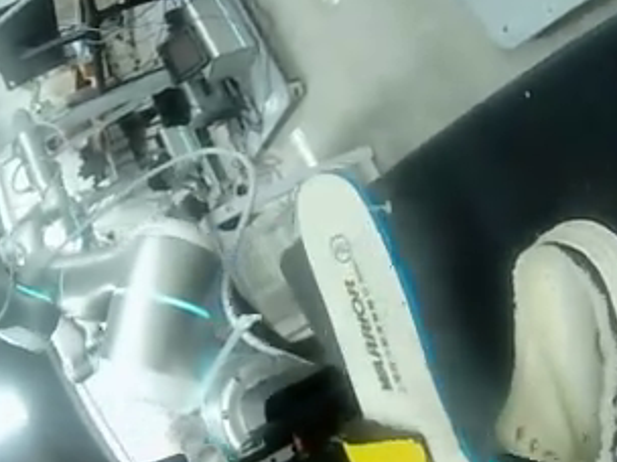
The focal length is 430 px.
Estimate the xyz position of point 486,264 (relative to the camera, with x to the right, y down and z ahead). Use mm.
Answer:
(147, 25, 336)

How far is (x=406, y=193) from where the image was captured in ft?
1.284

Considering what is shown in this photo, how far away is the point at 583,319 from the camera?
0.678 feet

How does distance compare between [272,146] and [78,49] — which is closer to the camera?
[78,49]

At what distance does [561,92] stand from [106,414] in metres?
4.409

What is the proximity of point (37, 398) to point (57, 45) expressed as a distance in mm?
3104

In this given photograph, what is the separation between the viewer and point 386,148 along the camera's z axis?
1505 mm

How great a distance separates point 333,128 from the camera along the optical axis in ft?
5.661

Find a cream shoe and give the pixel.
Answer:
(595, 359)

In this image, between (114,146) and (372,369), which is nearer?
(372,369)

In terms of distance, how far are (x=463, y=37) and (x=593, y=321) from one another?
1.030 meters

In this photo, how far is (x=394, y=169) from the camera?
0.394 meters

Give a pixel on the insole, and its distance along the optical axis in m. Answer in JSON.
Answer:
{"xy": [378, 359], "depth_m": 0.172}

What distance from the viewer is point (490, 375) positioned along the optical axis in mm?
385

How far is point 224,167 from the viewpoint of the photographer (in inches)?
108.83

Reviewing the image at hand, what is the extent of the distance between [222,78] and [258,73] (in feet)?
0.552

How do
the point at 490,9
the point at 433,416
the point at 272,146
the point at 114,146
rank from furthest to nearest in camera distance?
1. the point at 114,146
2. the point at 272,146
3. the point at 490,9
4. the point at 433,416

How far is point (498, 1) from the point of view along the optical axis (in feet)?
2.689

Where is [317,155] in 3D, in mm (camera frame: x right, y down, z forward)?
(38, -343, 1912)
